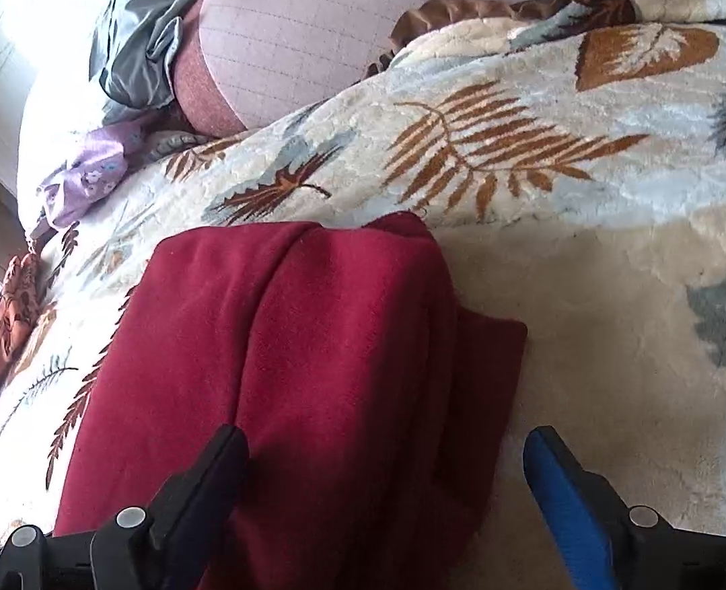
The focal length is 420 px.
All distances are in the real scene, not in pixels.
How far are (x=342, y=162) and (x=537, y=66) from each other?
0.17 metres

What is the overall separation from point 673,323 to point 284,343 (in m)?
0.15

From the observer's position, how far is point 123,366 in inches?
7.32

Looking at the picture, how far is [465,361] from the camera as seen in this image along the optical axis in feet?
0.51

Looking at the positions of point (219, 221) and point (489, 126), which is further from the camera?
point (219, 221)

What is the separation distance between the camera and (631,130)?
189mm

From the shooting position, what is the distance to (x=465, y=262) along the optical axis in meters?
0.19

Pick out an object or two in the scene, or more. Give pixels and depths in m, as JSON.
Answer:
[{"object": "blanket", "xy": [646, 282], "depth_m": 0.140}, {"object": "red garment", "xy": [309, 350], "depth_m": 0.136}]

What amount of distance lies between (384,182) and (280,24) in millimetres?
293

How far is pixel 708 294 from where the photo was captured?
12.3cm

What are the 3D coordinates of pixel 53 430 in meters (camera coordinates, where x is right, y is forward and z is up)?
(-0.291, 0.292, -0.119)

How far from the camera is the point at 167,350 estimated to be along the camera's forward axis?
6.86 inches

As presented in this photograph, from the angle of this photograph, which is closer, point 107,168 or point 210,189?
point 210,189

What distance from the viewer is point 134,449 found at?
0.501 ft

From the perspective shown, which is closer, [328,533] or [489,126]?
[328,533]

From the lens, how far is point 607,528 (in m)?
0.06

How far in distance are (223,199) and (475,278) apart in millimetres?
273

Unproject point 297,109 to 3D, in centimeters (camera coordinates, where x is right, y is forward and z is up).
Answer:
(-7.9, 46.1, 22.4)
